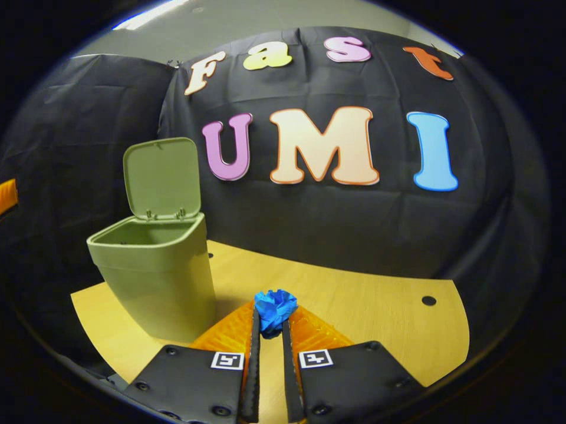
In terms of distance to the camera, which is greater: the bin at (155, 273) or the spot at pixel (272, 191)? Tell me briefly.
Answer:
Looks like the spot at pixel (272, 191).
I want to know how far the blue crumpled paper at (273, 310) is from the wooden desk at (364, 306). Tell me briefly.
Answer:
Close to 20.1 inches.
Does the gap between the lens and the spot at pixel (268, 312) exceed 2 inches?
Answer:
yep
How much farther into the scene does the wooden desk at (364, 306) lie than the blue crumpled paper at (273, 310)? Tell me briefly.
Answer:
Estimated 14.3 inches.
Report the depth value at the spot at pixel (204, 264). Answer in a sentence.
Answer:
It's 13.8 inches away.
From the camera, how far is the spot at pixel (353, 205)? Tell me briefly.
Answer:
Somewhere near 25.1 inches.
